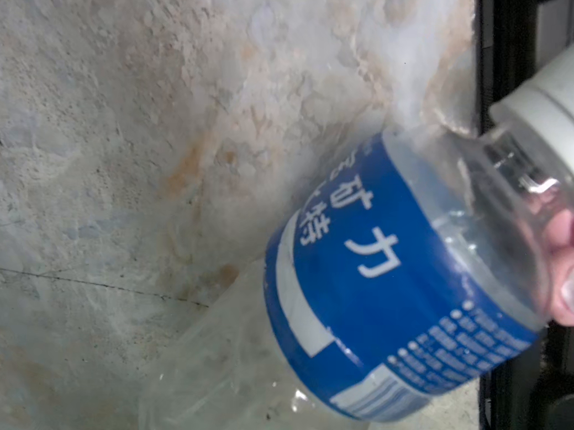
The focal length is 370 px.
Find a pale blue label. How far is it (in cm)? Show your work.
Location: (389, 327)
Edge pixels: (301, 208), (446, 391)
Apparent size = sqrt((446 - 301)**2 + (391 - 208)**2) = 233 px
True size ~ 5.5 cm
Depth = focal length * true size / apparent size = 370 * 5.5 / 233 = 8.7 cm
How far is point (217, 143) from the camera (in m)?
0.126
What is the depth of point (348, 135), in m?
0.121
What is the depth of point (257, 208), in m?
0.137
